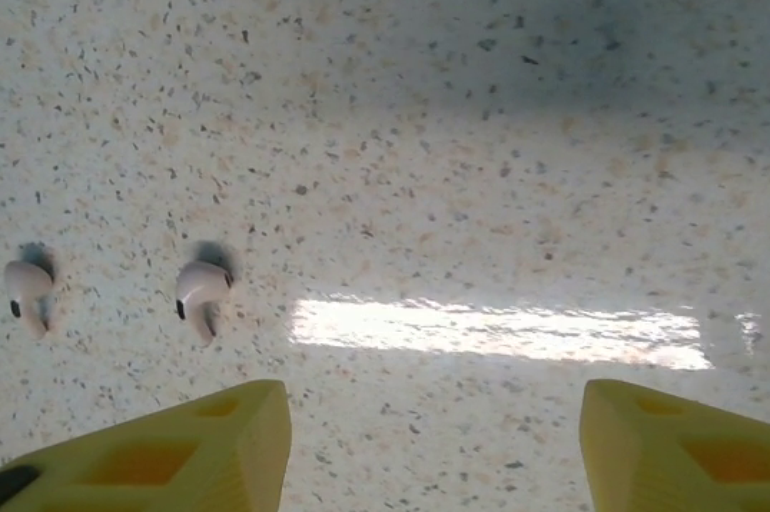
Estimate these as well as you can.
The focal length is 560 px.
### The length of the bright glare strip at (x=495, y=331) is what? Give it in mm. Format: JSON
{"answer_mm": 125}

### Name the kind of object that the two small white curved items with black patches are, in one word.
Earbuds

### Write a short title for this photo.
Gripper Above a Speckled Surface

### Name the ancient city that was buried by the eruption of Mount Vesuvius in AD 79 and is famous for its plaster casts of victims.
Pompeii

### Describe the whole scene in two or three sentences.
Two small white earbuds lie on the left side of a pale, speckled surface. A bright strip of reflected light runs across the surface, and a shadow darkens the upper right. Two yellow gripper fingers reach in from the bottom corners.

